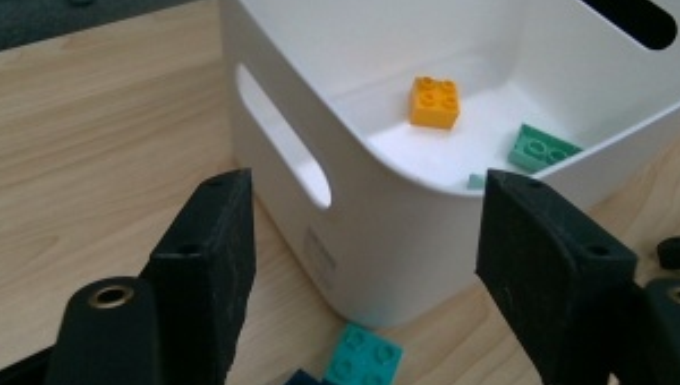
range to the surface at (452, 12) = 14.6 inches
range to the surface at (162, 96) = 13.8 inches
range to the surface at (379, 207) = 6.7 inches
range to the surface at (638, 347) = 2.7 inches
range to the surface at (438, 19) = 14.5 inches
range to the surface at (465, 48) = 16.0 inches
